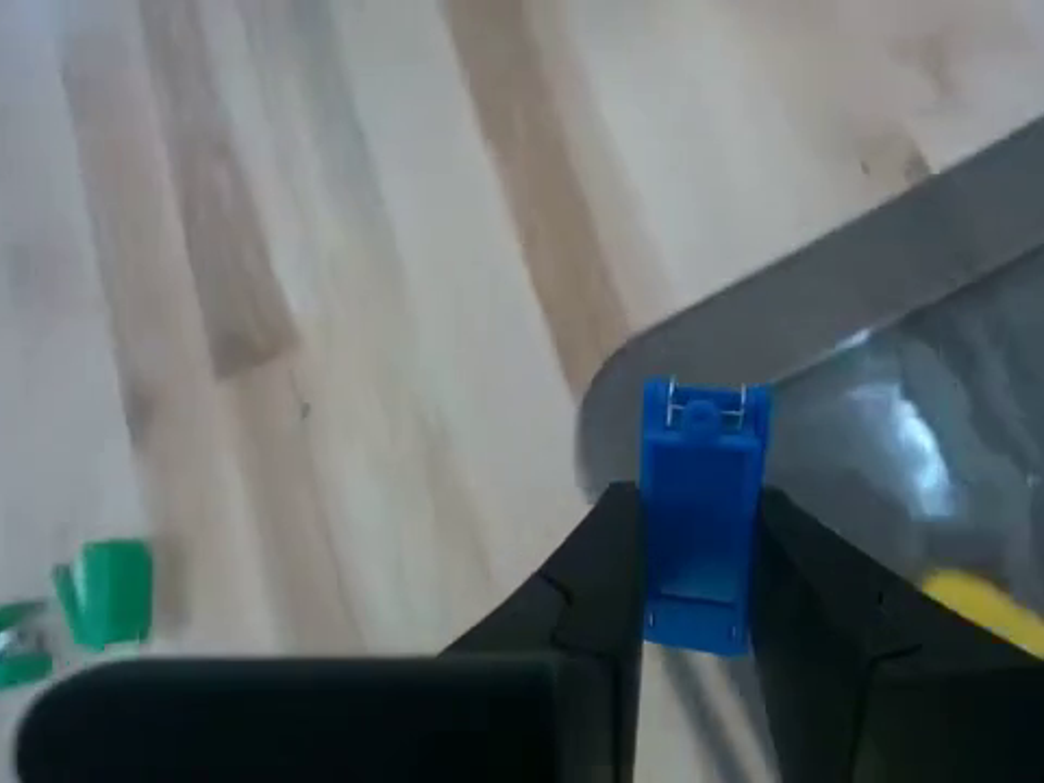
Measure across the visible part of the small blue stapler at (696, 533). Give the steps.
Physical span: about 3.7 cm
Opposite edges: (689, 649), (707, 386)
Apparent span = sqrt((707 - 689)^2 + (649 - 386)^2) = 264 px
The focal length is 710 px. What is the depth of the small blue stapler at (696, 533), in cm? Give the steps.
Depth = focal length * physical span / apparent span = 710 * 3.7 / 264 = 10.0 cm
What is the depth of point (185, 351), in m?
0.276
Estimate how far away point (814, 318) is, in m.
0.198
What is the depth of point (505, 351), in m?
0.242
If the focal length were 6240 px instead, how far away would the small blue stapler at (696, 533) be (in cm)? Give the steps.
Depth = focal length * physical span / apparent span = 6240 * 3.7 / 264 = 87.5 cm
